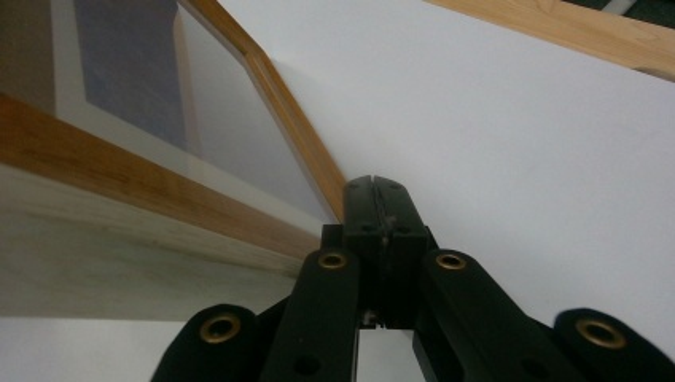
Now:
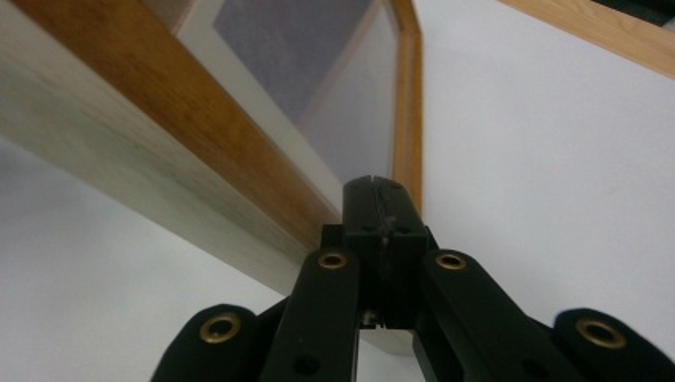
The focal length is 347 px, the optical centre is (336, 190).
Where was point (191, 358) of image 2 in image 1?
on the gripper
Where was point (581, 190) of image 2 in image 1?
[502, 174]
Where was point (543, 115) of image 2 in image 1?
[463, 104]
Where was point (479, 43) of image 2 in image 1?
[401, 42]
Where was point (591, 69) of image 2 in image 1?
[508, 53]
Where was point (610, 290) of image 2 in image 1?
[532, 271]
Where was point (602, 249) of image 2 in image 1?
[523, 230]
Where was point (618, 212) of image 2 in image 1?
[538, 191]
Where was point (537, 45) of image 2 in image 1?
[456, 37]
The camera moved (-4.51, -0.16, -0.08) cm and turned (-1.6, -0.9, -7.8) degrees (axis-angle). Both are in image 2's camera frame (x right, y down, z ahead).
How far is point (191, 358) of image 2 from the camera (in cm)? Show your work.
In image 1: it moves with the camera, so can't triangulate
Depth: about 5.2 cm
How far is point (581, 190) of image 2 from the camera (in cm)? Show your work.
In image 1: (502, 174)
Lens distortion: small
Without the rotation = (502, 174) rotated by (1.6, 0.9, 7.8) degrees = (510, 187)
Parallax in x = 510 - 581 = -71 px
Pixels from centre = 510 - 336 = 174 px
Depth = (focal length * move right - pixels from centre * move ahead) / parallax = (347 * (-4.51) - 174 * (-0.08)) / (-71) = (-1564.97 - (-13.92)) / (-71) = -1551.05 / (-71) = 21.8 cm
